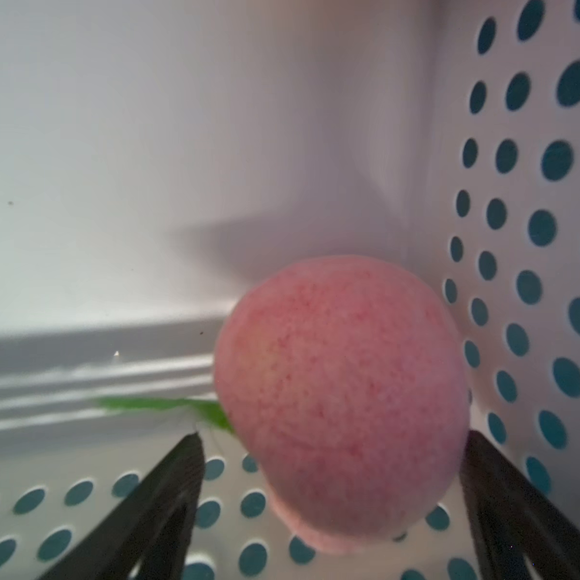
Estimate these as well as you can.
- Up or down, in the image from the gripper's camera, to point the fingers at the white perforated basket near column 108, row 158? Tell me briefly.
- In the picture, up.
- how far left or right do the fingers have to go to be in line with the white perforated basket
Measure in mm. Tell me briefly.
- Around 66 millimeters to the left.
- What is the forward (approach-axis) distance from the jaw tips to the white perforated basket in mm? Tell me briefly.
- Approximately 40 millimeters.
